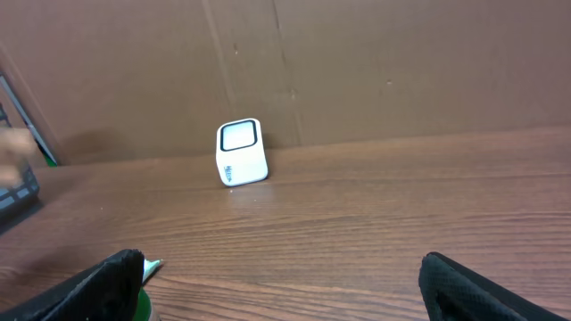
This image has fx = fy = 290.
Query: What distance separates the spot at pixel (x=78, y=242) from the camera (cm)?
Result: About 47.7 cm.
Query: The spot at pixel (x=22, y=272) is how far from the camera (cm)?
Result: About 43.3 cm.
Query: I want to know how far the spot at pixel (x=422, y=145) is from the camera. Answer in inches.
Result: About 21.3 in.
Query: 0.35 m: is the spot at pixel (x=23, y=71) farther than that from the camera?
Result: Yes.
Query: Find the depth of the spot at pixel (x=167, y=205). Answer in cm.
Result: About 53.2 cm.
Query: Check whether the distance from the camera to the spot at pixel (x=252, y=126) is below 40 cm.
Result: No.
